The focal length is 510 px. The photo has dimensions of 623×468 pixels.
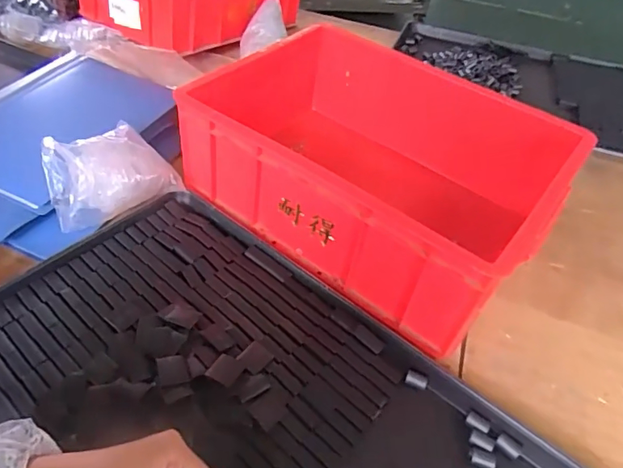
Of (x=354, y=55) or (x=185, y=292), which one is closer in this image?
(x=185, y=292)

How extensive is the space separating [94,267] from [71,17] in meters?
0.67

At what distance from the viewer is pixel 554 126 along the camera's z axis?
0.62 meters

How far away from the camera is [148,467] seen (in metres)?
0.35

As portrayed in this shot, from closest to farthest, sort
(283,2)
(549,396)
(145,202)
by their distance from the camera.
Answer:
(549,396) → (145,202) → (283,2)

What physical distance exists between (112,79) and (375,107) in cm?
43.1

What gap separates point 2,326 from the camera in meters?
0.49

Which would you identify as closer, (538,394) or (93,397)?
(93,397)

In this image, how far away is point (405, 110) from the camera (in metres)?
0.74

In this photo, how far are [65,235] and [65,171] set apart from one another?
77 mm

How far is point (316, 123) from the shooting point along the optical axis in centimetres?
83.3

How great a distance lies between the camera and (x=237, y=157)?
57.1 centimetres

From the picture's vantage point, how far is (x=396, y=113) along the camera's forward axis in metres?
0.76

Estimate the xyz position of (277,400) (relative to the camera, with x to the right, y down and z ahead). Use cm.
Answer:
(-3.2, 15.1, 46.8)

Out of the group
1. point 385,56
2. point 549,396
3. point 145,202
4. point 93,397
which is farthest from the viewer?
point 385,56

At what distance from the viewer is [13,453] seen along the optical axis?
1.126 feet

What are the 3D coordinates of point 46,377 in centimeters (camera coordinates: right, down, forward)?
(-24.3, 13.2, 45.5)

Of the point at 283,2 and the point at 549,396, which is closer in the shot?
the point at 549,396

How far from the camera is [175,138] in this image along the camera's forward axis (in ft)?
2.41

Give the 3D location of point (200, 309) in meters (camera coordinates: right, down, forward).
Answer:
(-0.116, 0.079, 0.525)

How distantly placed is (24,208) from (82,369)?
238 mm

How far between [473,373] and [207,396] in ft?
0.89

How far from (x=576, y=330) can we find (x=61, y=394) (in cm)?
54.0
